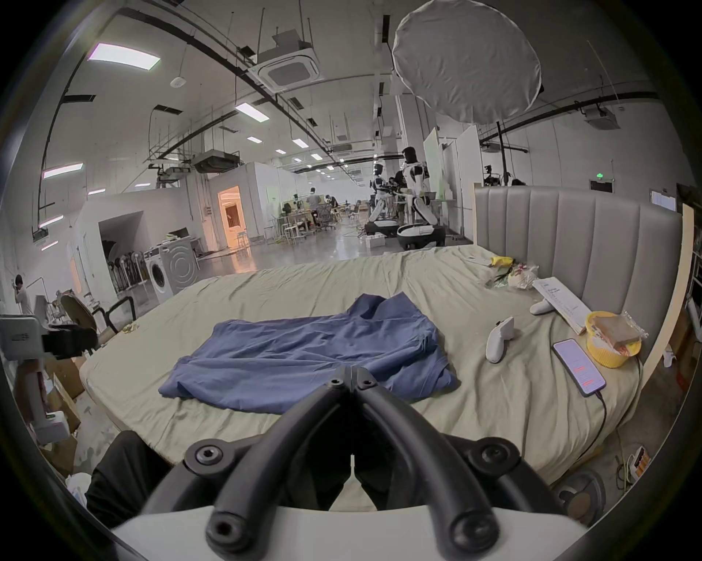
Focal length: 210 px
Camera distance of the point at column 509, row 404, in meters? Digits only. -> 0.231
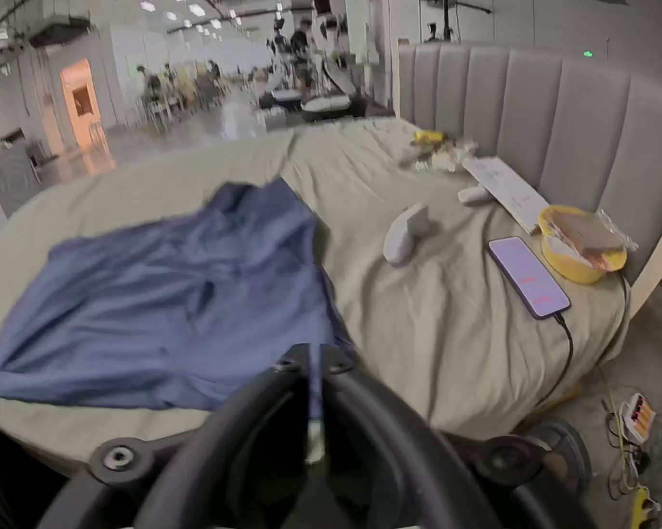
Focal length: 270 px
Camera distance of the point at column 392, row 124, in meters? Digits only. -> 0.986
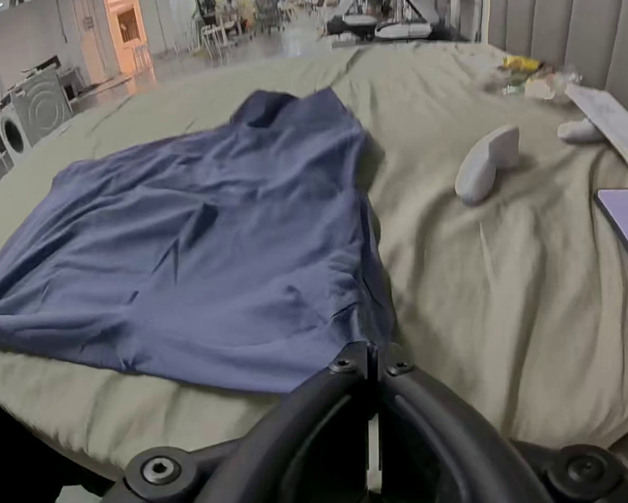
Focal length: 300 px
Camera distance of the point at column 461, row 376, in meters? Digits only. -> 0.168
